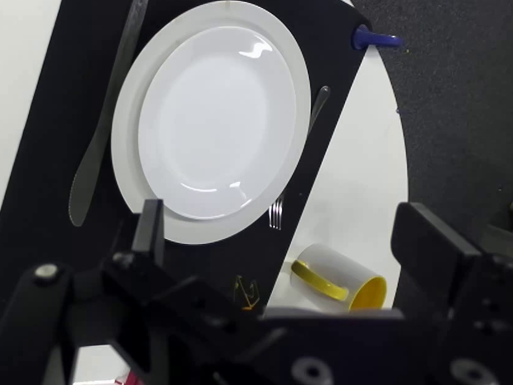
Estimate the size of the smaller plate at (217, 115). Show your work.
Real size: about 18.7 cm
Edge pixels: (181, 214), (253, 31)
Size in pixels = sqrt((253 - 181)^2 + (214 - 31)^2) = 197 px
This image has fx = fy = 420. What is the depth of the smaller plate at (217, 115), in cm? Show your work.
Depth = focal length * real size / size in pixels = 420 * 18.7 / 197 = 39.9 cm
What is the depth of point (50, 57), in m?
0.329
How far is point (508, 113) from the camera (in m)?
2.694
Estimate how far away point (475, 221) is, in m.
2.909
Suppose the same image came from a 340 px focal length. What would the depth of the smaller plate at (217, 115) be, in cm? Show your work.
Depth = focal length * real size / size in pixels = 340 * 18.7 / 197 = 32.3 cm
